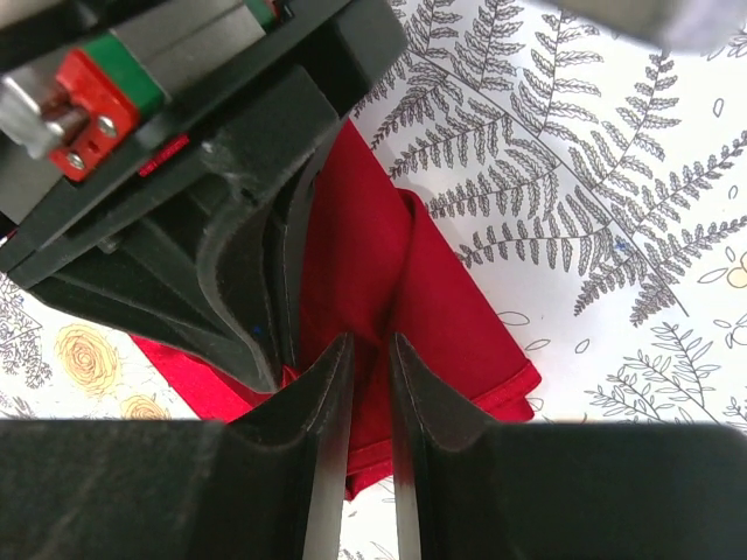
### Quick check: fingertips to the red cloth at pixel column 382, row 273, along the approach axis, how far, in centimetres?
2.8 centimetres

